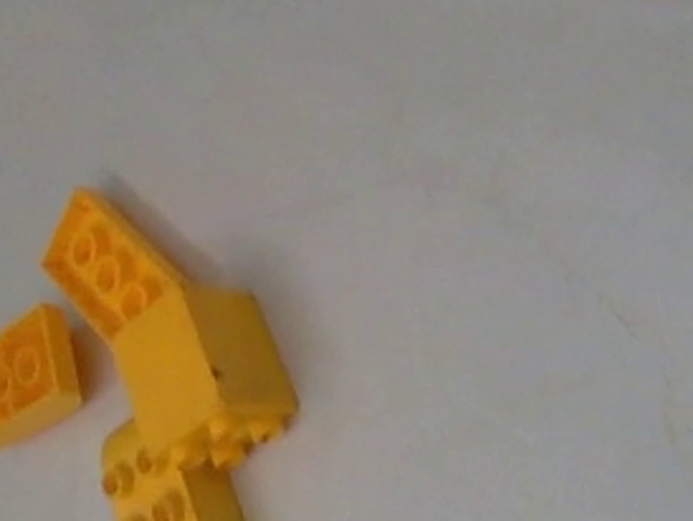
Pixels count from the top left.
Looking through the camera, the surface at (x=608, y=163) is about twenty-three centimetres away.
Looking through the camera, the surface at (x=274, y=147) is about twenty-nine centimetres away.
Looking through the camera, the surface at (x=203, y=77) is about thirty-two centimetres away.
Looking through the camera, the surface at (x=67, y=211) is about thirty-three centimetres away.
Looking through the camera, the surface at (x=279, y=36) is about thirty centimetres away.
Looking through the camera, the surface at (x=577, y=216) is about twenty-four centimetres away.
